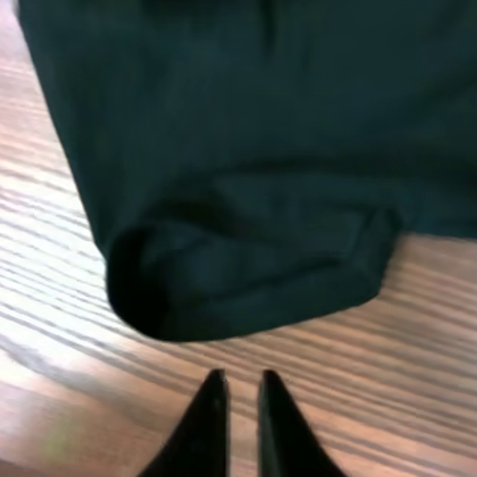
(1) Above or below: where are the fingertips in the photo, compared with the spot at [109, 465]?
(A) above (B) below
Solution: (A)
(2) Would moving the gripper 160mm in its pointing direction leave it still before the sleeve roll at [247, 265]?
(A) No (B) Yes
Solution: (A)
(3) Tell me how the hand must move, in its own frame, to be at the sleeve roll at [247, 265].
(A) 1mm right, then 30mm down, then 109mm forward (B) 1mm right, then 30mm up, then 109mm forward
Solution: (A)
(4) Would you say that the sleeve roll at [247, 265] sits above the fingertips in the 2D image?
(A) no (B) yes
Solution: (B)
